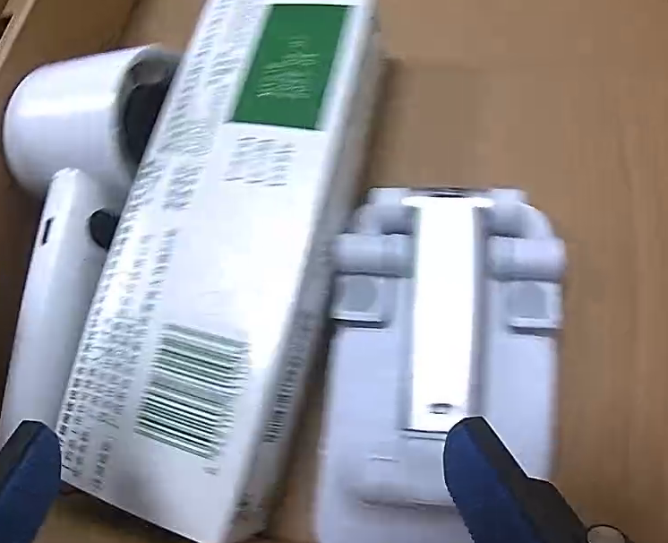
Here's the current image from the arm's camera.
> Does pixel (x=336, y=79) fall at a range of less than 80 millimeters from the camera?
no
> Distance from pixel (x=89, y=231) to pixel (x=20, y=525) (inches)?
approx. 4.4 inches
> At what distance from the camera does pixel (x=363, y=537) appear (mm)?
approx. 143 millimeters
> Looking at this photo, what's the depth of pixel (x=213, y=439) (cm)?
approx. 13.5 centimeters
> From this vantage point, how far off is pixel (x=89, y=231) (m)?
approx. 0.169 meters
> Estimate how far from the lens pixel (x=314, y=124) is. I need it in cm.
approx. 15.6 centimeters
